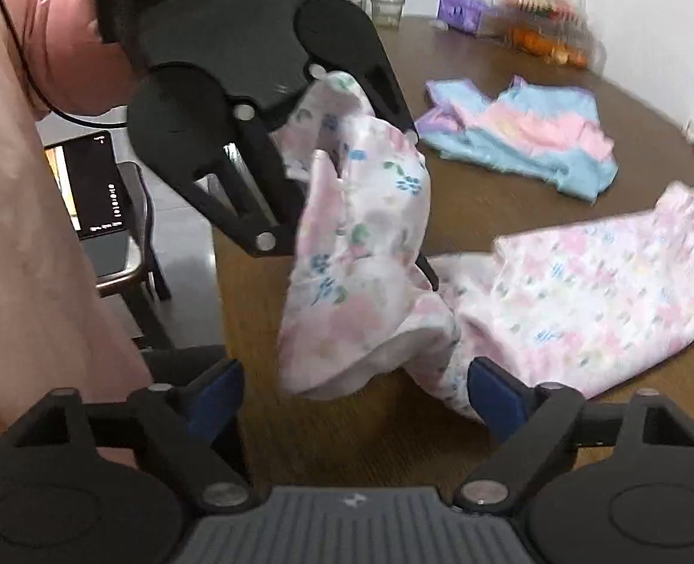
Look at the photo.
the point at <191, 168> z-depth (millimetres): 158
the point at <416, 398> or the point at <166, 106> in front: point at <166, 106>
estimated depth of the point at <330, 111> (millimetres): 173
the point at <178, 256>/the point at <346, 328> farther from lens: point at <178, 256>
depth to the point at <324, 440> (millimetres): 211
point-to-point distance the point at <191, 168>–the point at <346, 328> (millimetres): 84
